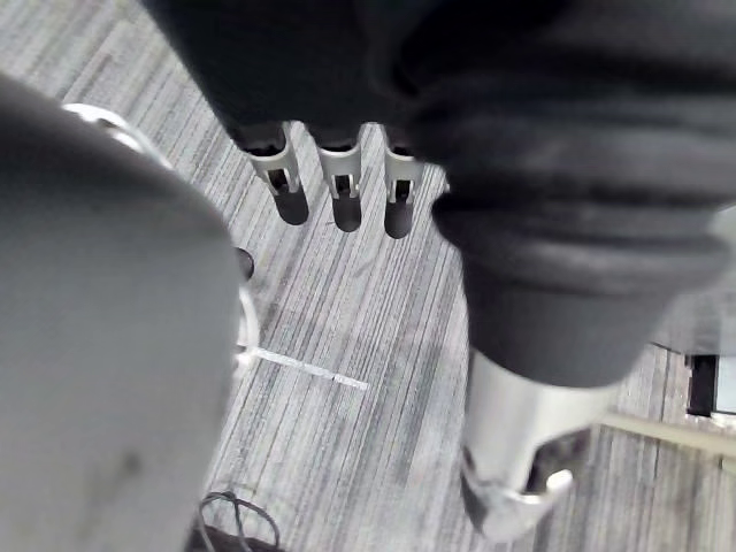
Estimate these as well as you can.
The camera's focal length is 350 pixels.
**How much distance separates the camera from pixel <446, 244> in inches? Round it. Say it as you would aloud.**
twenty-six inches

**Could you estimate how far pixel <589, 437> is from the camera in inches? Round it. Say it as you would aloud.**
three inches

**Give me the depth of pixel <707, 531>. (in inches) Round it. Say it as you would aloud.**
twenty-seven inches

